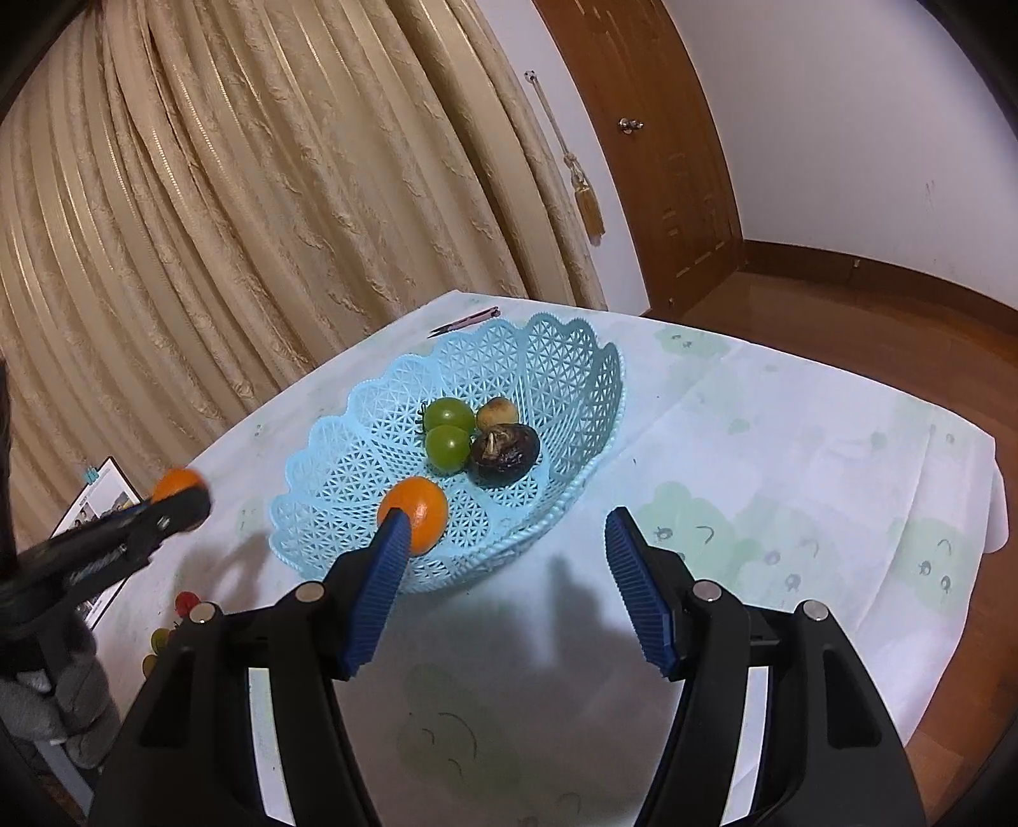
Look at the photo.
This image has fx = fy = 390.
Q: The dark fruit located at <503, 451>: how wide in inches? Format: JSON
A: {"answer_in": 1.5}
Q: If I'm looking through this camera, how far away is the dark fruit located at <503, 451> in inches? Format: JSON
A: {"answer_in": 8.2}
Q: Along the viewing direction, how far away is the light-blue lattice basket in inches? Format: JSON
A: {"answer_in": 9.5}
